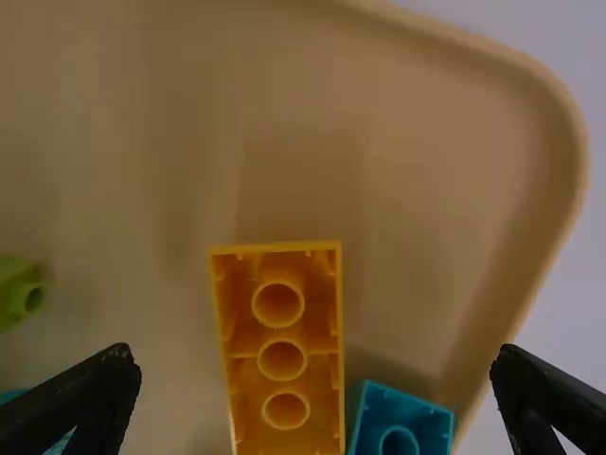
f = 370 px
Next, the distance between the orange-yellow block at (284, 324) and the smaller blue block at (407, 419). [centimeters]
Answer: 5.8 cm
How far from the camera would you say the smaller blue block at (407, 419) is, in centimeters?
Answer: 11.8 cm
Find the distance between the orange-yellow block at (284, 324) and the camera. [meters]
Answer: 0.094 m
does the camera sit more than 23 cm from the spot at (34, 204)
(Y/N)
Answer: N
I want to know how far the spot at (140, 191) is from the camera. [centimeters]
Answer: 10.6 cm
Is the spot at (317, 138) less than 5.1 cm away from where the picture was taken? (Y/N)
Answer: N
